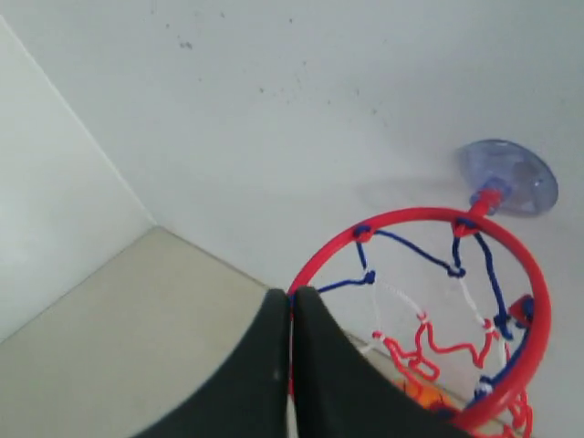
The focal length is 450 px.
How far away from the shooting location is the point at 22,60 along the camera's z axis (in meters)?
0.651

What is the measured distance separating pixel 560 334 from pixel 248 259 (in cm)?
36.5

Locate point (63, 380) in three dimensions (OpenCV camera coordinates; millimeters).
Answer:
(-294, 232, 586)

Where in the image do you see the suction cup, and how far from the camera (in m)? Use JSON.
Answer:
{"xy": [507, 173], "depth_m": 0.188}

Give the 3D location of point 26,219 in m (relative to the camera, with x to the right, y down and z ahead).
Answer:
(-0.409, 0.029, 0.701)

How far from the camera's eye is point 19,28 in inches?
23.33

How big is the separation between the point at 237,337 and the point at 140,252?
342 mm

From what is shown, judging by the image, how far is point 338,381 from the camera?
0.243ft

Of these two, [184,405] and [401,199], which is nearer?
[184,405]

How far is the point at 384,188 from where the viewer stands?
0.256m

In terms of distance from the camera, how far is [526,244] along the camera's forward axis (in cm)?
20.9

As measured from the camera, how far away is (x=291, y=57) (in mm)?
240

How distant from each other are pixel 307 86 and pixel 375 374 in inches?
7.59

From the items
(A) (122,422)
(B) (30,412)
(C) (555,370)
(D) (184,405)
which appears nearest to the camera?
(D) (184,405)

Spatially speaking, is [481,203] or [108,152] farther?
[108,152]

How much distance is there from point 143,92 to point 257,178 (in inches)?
5.89

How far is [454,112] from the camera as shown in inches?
7.46

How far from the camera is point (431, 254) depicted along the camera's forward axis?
0.264 meters

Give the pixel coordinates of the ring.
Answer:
[415,213]
